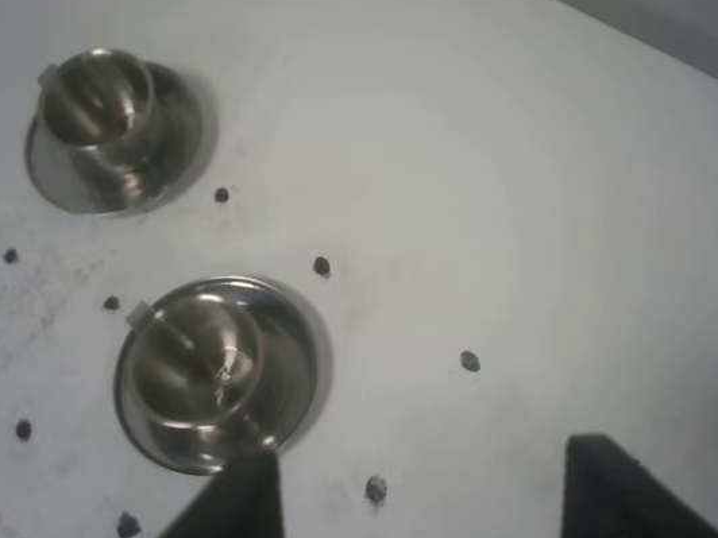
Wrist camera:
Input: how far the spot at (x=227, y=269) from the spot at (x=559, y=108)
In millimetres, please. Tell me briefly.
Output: Straight line: 190 millimeters.
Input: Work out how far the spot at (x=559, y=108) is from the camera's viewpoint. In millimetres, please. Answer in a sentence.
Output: It's roughly 422 millimeters from the lens.
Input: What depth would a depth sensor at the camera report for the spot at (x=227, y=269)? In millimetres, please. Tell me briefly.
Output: Close to 406 millimeters.
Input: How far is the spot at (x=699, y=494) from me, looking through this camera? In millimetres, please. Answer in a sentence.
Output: The camera is 337 millimeters from the spot at (x=699, y=494).
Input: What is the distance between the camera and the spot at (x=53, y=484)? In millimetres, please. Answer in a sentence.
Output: I'd say 373 millimeters.
